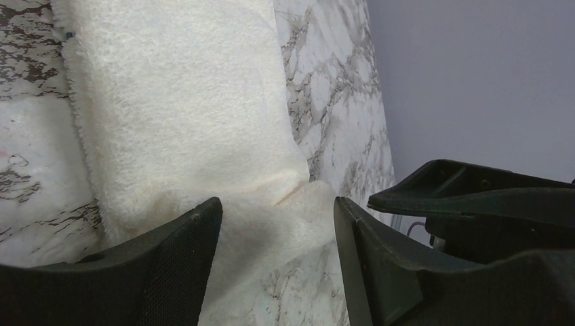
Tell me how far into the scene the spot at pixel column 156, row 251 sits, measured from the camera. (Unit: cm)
8
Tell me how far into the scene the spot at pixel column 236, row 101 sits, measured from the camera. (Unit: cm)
18
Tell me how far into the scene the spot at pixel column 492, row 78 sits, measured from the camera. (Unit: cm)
61
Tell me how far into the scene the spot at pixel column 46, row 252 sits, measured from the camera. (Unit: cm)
10
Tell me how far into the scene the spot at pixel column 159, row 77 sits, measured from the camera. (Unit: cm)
13
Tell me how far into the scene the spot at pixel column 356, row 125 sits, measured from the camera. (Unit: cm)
47
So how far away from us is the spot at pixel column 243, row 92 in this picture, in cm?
18
